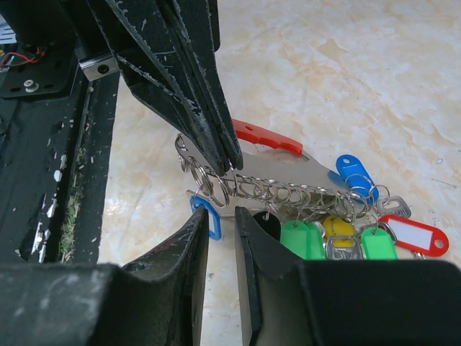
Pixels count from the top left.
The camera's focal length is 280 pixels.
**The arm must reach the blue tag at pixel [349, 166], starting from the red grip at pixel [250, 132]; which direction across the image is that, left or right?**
Right.

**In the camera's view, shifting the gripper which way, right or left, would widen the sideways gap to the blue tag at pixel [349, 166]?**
Left.

